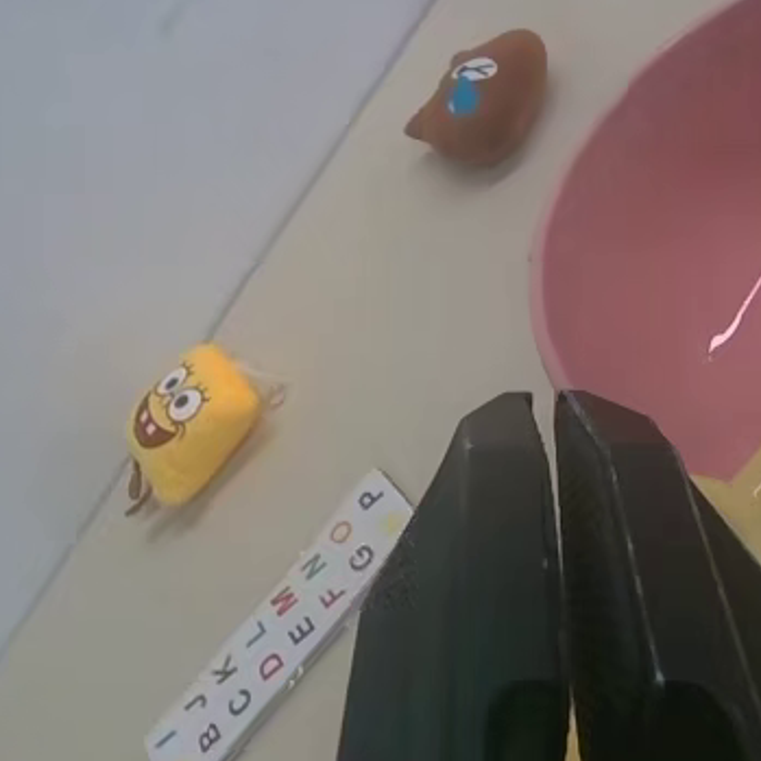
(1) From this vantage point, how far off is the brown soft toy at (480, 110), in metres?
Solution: About 0.512 metres
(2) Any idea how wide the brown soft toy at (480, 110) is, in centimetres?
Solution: About 6.3 centimetres
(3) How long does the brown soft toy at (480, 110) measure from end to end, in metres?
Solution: About 0.094 metres
